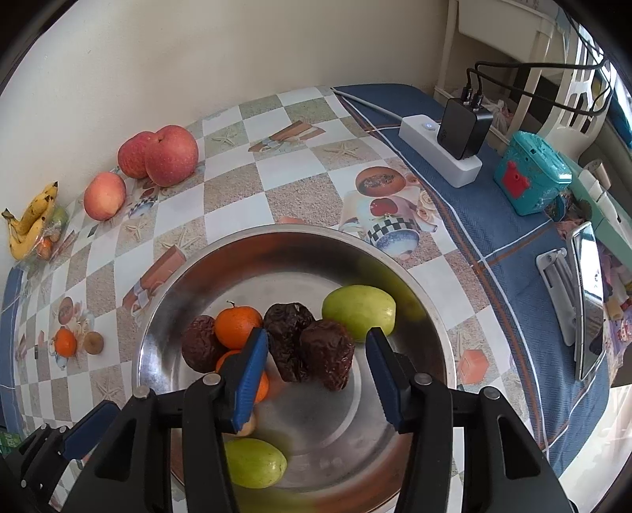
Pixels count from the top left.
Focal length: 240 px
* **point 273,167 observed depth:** 244 millimetres
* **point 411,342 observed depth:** 158 millimetres
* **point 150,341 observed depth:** 154 millimetres
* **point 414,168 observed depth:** 247 millimetres
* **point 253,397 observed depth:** 86 millimetres
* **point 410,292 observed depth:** 156 millimetres
